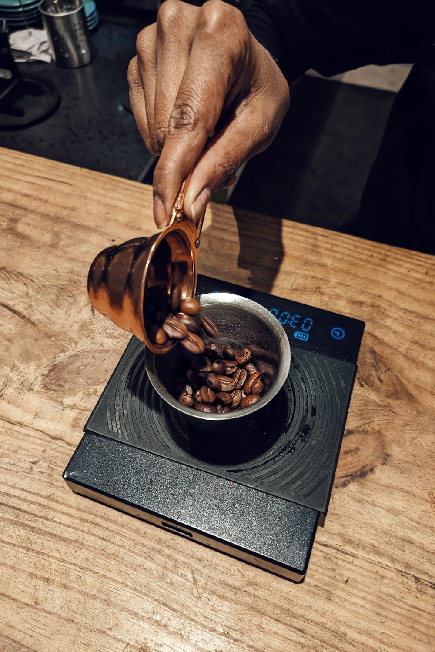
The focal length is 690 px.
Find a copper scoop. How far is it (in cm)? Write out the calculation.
Position in the image: (146, 272)
Edge pixels: (111, 319), (203, 214)
Apparent size = √((203 − 111)² + (319 − 214)²) = 140 px
Real size ≈ 6.3 cm
Depth = focal length × real size ÷ apparent size = 690 × 6.3 ÷ 140 = 31.1 cm
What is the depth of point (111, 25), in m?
0.730
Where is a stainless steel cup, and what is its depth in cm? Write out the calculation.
Position in the image: (236, 333)
Edge pixels: (179, 411), (271, 315)
Apparent size = √((271 − 179)² + (411 − 315)²) = 133 px
Real size ≈ 6.9 cm
Depth = focal length × real size ÷ apparent size = 690 × 6.9 ÷ 133 = 35.8 cm
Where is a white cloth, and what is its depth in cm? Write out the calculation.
Position in the image: (31, 44)
Edge pixels: (9, 35), (51, 53)
Apparent size = √((51 − 9)² + (53 − 35)²) = 46 px
Real size ≈ 4.6 cm
Depth = focal length × real size ÷ apparent size = 690 × 4.6 ÷ 46 = 69.0 cm
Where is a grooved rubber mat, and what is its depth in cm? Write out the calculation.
Position in the image: (255, 450)
Edge pixels: (93, 413), (339, 439)
Apparent size = √((339 − 93)² + (439 − 413)²) = 247 px
Real size ≈ 13.1 cm
Depth = focal length × real size ÷ apparent size = 690 × 13.1 ÷ 247 = 36.6 cm
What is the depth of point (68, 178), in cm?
50.2
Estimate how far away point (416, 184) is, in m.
0.541
